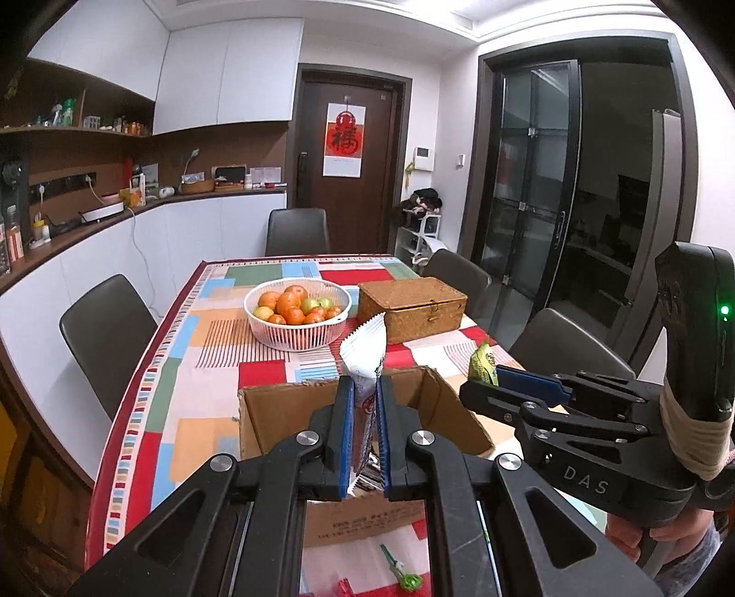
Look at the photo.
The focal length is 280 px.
Input: How far away does the wicker box near (410, 307) sit from the point where this was shot? Roughly is fine. Say it as you would aloud.
Output: Sixty-three centimetres
Input: Checking: how far is the green packet near (483, 364) from my camera right now? Roughly is fine. Say it as you would aloud.
Output: Fifteen centimetres
Input: Which is farther out, the open cardboard box near (276, 413) or the patchwork tablecloth near (193, 367)?
Output: The patchwork tablecloth
